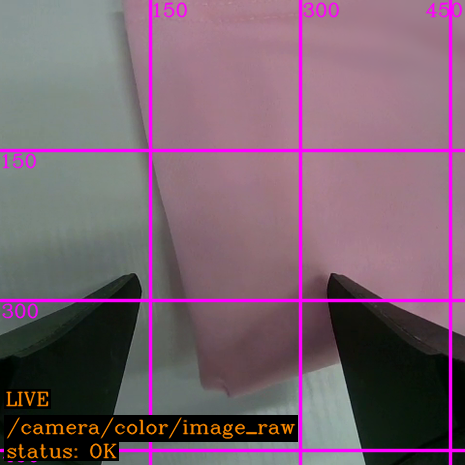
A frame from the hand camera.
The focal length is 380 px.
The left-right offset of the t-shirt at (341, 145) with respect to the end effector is 5 centimeters right.
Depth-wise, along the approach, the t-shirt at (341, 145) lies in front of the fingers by 6 centimeters.
